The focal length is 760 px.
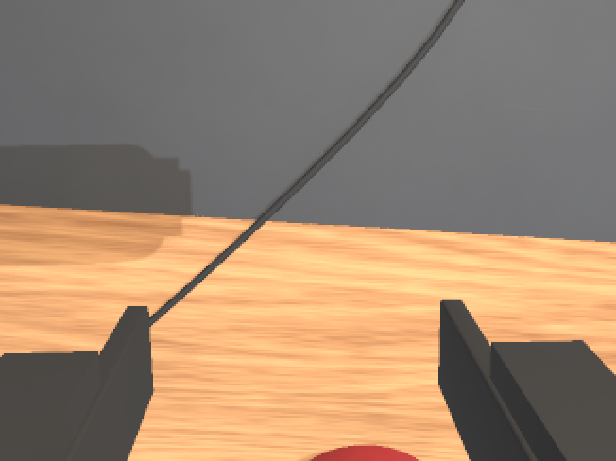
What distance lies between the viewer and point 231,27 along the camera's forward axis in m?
0.318

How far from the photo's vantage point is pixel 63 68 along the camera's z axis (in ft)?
1.048

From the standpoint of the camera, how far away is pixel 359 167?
1.100 ft

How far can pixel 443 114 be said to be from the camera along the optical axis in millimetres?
331

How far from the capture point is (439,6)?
319 millimetres

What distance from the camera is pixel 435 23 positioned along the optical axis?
1.053 ft

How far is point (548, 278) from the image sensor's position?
35.1cm
